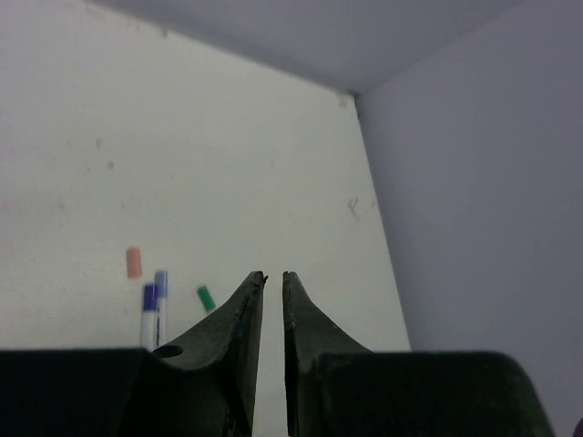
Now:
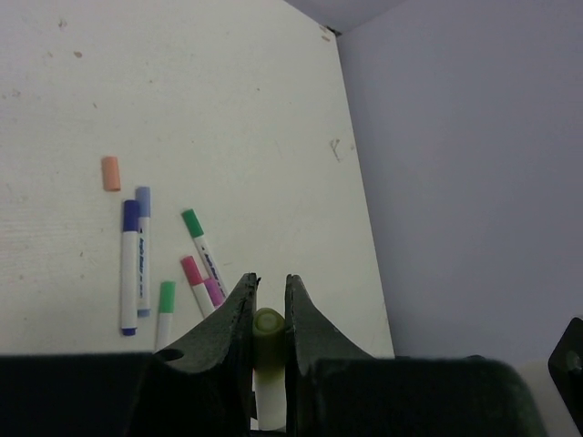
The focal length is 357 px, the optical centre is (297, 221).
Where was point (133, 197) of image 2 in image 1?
[152, 280]
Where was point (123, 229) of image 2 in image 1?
[143, 310]
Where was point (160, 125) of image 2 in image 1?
[179, 213]
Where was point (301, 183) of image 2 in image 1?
[316, 247]
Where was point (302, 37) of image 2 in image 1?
[318, 109]
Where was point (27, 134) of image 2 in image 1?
[68, 238]
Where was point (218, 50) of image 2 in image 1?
[234, 137]
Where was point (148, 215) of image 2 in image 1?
[165, 295]
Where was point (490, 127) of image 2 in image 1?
[510, 182]
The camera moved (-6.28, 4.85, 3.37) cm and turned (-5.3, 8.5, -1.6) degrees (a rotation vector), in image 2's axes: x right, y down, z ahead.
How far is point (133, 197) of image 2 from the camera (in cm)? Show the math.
Match in image 1: (152, 280)
Lens distortion: small
Corrected for the turn = (152, 280) rotated by (5.3, -8.5, 1.6) degrees = (87, 245)
Disparity in y = 245 - 197 = 48 px
Pixels from centre = 245 - 221 = 24 px
Depth = (focal length * move down - pixels from centre * move ahead) / disparity = (357 * 4.85 - 24 * 3.37) / 48 = (1731.45 - 80.88) / 48 = 1650.57 / 48 = 34.4 cm
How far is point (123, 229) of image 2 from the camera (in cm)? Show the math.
Match in image 1: (143, 310)
Lens distortion: small
Corrected for the turn = (143, 310) rotated by (5.3, -8.5, 1.6) degrees = (77, 276)
Disparity in y = 276 - 229 = 47 px
Pixels from centre = 276 - 221 = 55 px
Depth = (focal length * move down - pixels from centre * move ahead) / disparity = (357 * 4.85 - 55 * 3.37) / 47 = (1731.45 - 185.35) / 47 = 1546.1 / 47 = 32.9 cm
